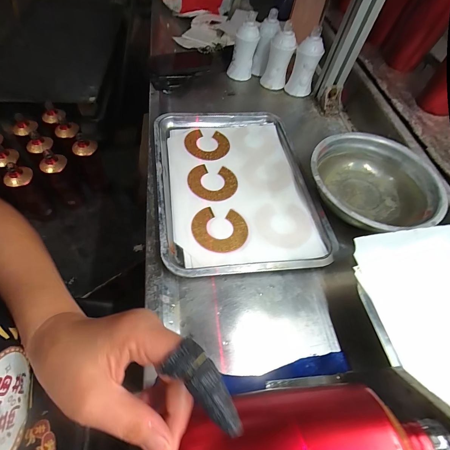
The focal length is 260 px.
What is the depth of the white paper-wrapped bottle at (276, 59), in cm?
58.0
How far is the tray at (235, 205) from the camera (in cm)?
43.8
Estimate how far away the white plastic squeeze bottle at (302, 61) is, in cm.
56.1
